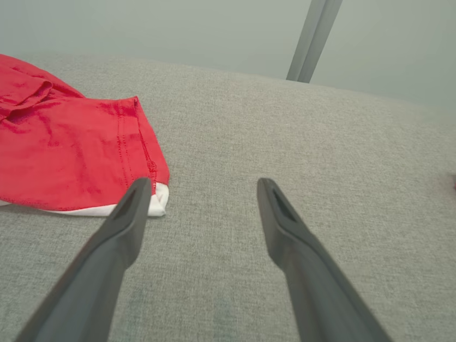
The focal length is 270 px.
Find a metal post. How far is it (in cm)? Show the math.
Location: (316, 34)
Endpoints: (302, 26), (328, 35)
Apparent span = √((328 - 302)² + (35 - 26)²) = 28 px
True span ≈ 6.8 cm
Distance from the camera = focal length × true span / apparent span = 270 × 6.8 / 28 = 65.6 cm
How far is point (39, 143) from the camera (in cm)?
21.6
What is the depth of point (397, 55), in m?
0.64
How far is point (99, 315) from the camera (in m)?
0.07
